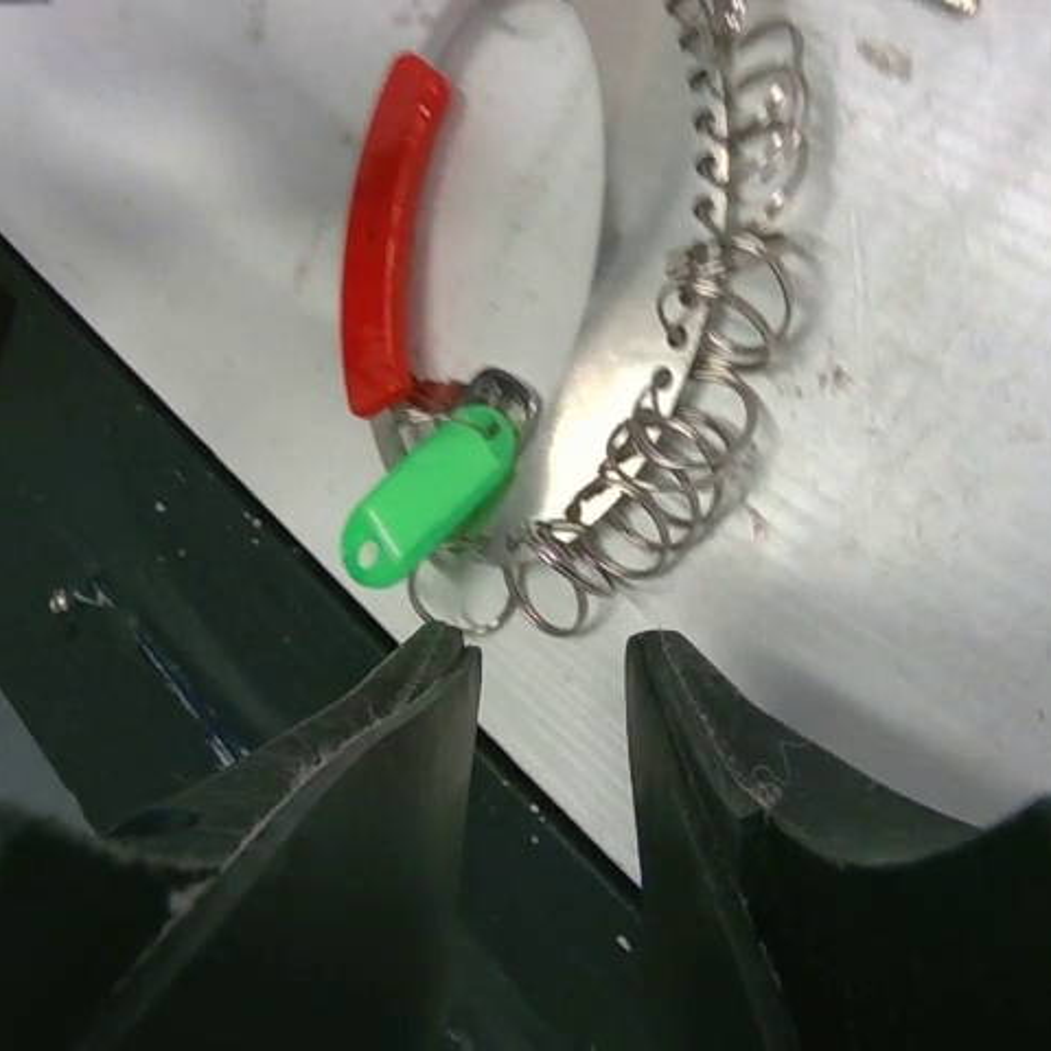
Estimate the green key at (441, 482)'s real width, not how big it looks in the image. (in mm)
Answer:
19 mm
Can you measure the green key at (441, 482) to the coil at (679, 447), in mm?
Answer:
52 mm
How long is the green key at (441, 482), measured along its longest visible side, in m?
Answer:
0.049 m
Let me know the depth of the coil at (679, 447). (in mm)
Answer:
185 mm
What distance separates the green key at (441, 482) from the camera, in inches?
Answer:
8.0 in
